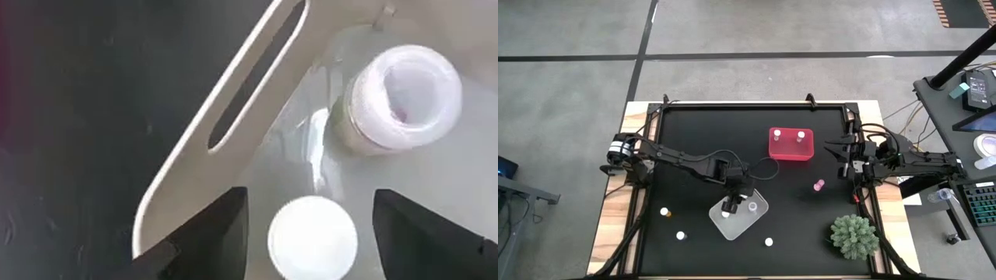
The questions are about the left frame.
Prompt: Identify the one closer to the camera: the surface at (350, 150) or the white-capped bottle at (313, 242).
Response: white-capped bottle at (313, 242)

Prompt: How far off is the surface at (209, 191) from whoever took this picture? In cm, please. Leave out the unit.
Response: 15.1

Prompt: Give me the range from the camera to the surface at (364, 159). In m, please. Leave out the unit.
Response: 0.180

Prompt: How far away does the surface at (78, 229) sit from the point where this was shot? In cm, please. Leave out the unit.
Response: 19.1

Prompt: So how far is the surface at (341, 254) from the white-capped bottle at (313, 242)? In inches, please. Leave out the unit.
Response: 0.4

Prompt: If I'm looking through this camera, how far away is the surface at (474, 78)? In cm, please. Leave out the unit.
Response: 17.6

